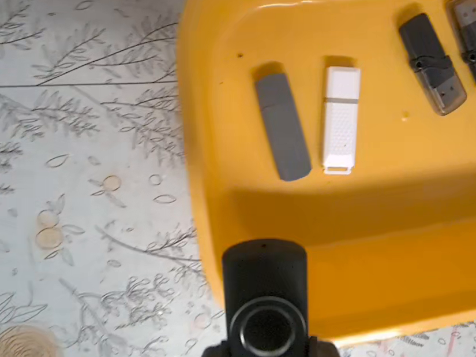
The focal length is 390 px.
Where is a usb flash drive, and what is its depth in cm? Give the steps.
Location: (343, 78)
Opposite edges: (337, 174), (344, 67)
Size in the image = √((344 - 337)² + (174 - 67)²) = 107 px
Actual size ≈ 5.6 cm
Distance from the camera = focal length × actual size / size in the image = 390 × 5.6 / 107 = 20.4 cm
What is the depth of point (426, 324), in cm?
18.3
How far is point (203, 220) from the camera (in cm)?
15.0
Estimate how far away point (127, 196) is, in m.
0.209
